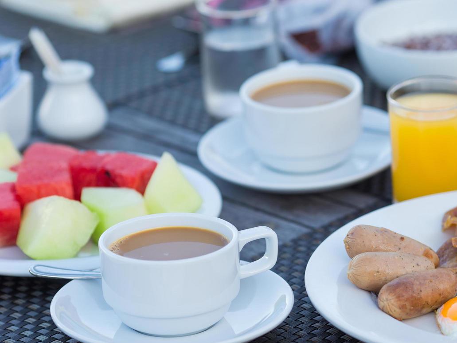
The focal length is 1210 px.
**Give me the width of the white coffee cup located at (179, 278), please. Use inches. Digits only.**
2.9

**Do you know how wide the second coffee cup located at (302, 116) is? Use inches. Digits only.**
3.3

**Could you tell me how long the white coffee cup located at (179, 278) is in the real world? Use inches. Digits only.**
4.2

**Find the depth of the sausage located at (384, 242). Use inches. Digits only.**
30.7

